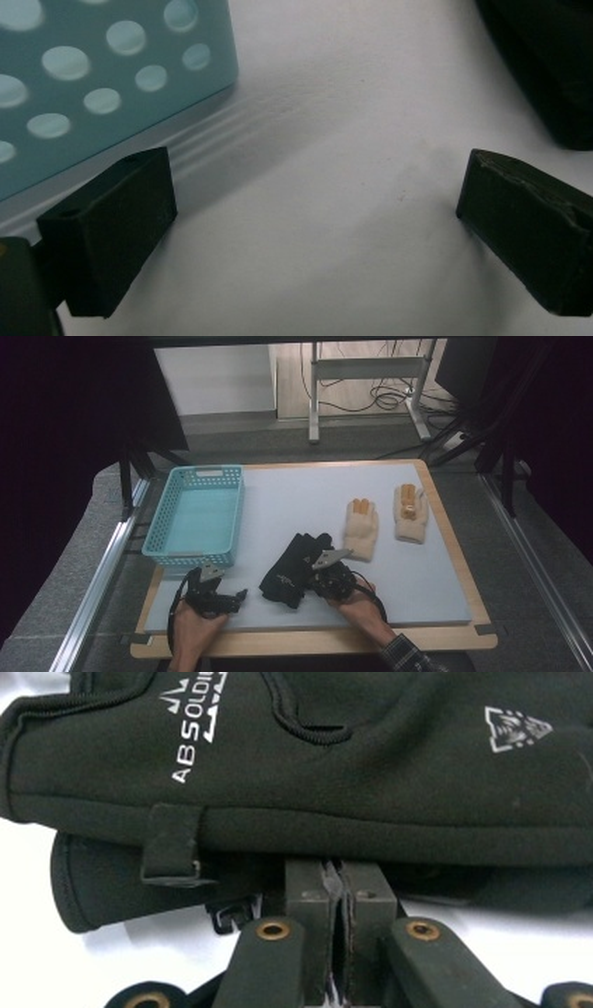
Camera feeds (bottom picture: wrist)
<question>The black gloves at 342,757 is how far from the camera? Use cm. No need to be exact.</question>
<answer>It's roughly 8 cm from the lens.</answer>
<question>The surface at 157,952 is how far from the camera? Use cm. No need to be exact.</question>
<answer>It's roughly 11 cm from the lens.</answer>
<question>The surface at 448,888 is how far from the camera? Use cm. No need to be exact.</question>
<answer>It's roughly 10 cm from the lens.</answer>
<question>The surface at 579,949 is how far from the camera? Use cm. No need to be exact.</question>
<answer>It's roughly 9 cm from the lens.</answer>
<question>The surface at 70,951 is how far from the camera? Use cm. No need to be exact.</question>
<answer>It's roughly 12 cm from the lens.</answer>
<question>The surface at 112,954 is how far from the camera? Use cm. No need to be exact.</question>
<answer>It's roughly 11 cm from the lens.</answer>
